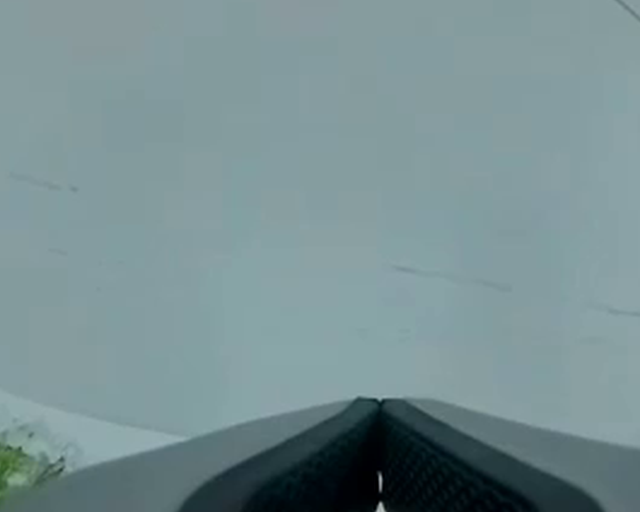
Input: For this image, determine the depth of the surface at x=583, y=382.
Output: That's 89.4 centimeters.
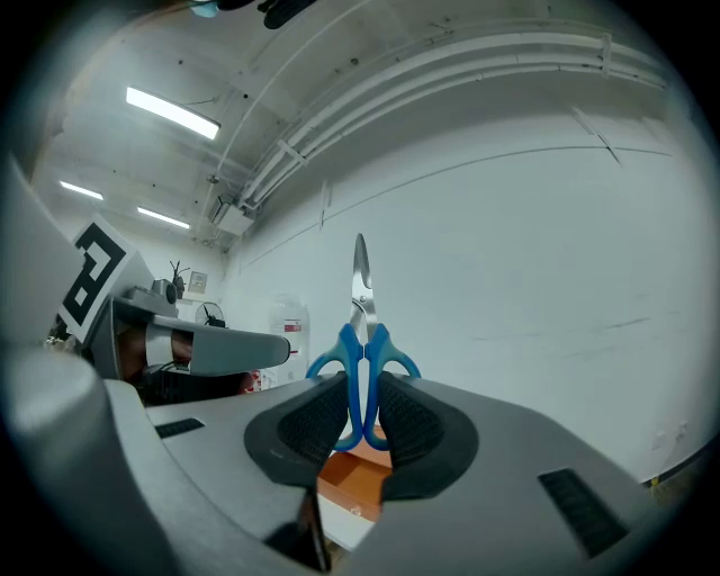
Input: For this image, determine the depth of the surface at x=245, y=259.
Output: That's 292.7 centimeters.
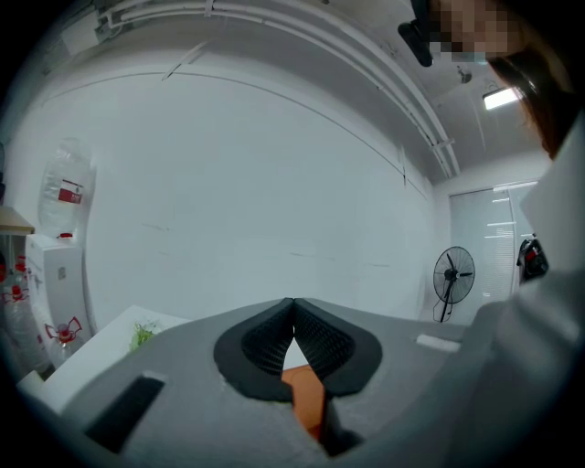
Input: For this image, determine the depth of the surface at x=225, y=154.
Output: That's 63.9 centimeters.
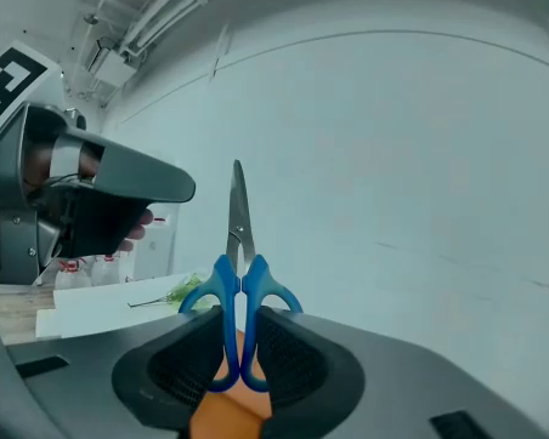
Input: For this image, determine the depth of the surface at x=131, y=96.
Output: That's 207.0 centimeters.
